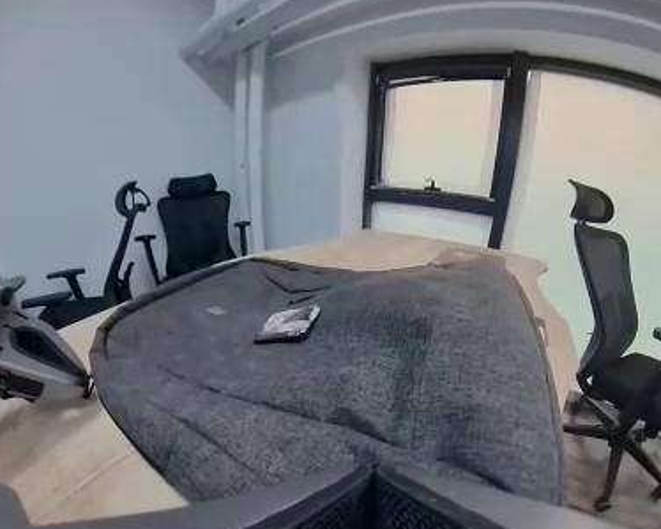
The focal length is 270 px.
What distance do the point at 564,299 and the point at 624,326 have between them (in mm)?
528

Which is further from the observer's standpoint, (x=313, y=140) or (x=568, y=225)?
(x=313, y=140)

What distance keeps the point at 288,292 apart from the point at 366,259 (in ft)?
1.217

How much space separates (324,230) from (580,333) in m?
1.746

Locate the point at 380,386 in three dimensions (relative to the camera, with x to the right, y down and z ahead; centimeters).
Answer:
(2.5, 6.3, 12.6)

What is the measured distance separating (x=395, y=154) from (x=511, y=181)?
768 mm

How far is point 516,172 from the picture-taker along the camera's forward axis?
1.248m

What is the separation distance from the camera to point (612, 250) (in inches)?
29.50

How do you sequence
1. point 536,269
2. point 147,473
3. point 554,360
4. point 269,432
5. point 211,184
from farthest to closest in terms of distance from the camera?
point 211,184 > point 536,269 > point 554,360 > point 147,473 > point 269,432

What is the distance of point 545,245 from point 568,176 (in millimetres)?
392

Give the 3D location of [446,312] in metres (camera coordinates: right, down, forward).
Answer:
(0.069, 0.027, 0.147)

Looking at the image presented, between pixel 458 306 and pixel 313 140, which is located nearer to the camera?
pixel 458 306

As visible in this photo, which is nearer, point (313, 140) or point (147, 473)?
point (147, 473)

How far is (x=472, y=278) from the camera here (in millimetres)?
193

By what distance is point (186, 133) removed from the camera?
1.856 meters

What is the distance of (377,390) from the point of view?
12.5 cm

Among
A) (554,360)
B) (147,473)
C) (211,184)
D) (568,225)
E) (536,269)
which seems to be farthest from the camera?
(211,184)

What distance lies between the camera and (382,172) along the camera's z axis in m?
1.823

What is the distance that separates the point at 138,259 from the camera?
164.4cm

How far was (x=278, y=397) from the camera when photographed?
148mm

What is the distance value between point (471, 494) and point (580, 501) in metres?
1.203

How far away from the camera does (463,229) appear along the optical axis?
4.928 ft

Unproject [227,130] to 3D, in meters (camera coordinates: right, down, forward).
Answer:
(-0.811, -1.062, 2.069)
